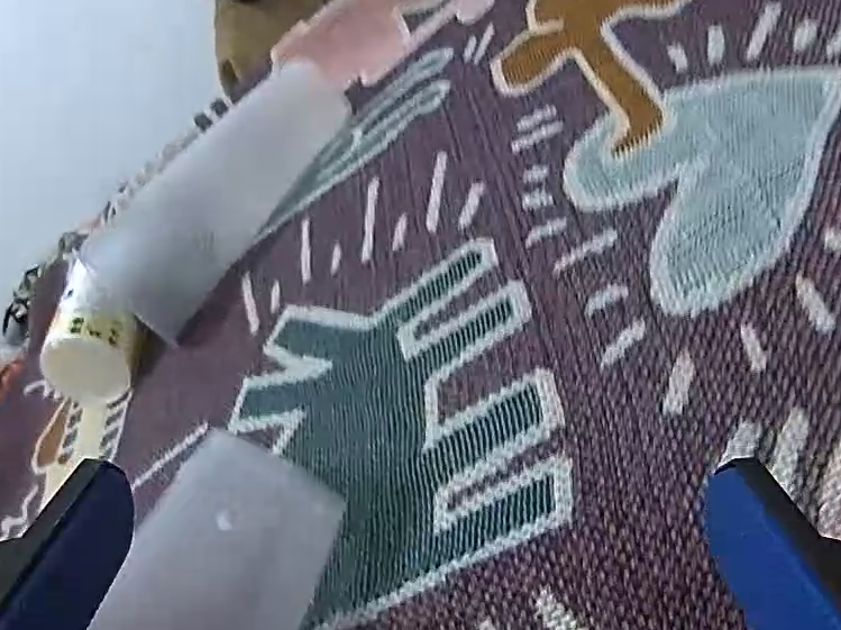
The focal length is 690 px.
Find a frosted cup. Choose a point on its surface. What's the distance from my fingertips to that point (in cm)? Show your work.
Where the fingertips would meet: pixel (421, 459), depth ≈ 12.9 cm
Frosted cup: pixel (164, 253), depth ≈ 37.1 cm
Ahead = object depth - fingertip depth = 37.1 - 12.9 = 24.2 cm
Right of the fingertips ≈ -14.2 cm
Down from the fingertips ≈ -4.5 cm
Total distance = sqrt(ahead^2 + right^2 + down^2) = sqrt(24.2^2 + (-14.2)^2 + (-4.5)^2) = 28.4 cm
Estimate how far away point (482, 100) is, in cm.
34.6
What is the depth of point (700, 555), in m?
0.146
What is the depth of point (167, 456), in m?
0.337
